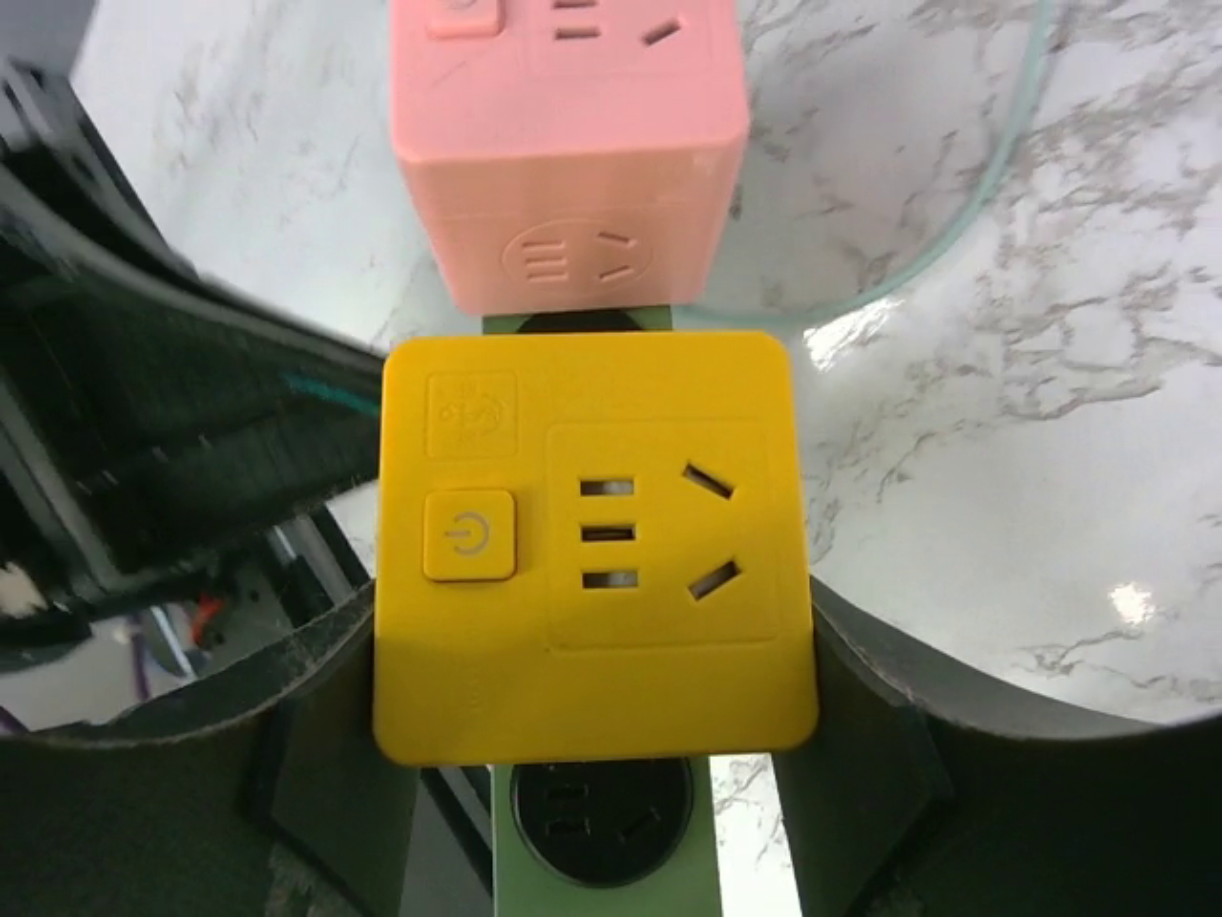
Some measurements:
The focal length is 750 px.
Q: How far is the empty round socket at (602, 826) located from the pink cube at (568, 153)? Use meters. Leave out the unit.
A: 0.111
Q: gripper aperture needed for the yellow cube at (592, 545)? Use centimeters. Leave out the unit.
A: 5.8
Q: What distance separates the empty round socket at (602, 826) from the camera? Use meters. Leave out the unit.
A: 0.130
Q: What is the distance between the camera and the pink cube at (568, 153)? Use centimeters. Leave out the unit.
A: 11.1
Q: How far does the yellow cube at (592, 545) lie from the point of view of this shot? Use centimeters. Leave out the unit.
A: 10.2
